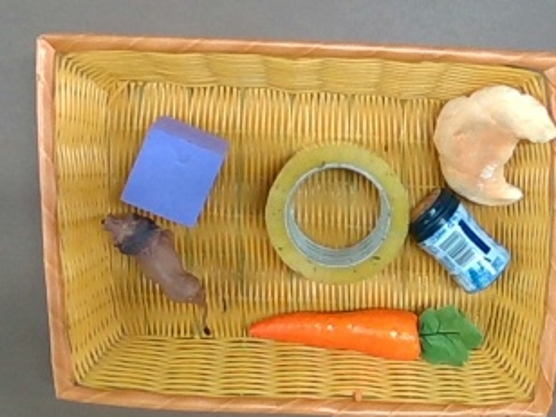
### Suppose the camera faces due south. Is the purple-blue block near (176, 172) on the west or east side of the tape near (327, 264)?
east

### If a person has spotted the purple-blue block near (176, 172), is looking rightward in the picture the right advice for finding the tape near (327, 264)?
yes

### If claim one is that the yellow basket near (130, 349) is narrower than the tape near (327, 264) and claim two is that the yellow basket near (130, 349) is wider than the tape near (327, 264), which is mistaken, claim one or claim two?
claim one

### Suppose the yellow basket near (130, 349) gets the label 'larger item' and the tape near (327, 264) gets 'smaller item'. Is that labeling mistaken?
no

